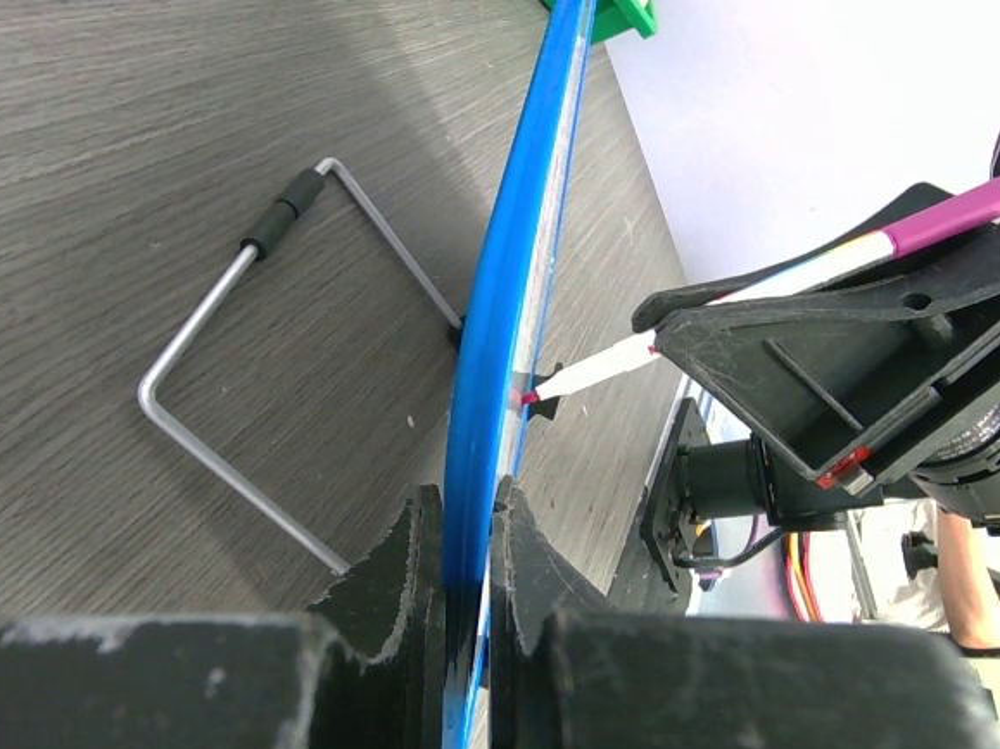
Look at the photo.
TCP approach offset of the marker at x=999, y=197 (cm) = 11.0
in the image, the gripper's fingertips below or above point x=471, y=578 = above
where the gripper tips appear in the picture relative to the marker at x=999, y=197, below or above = below
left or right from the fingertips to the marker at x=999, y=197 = right
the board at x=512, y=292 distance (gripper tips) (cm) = 5.9
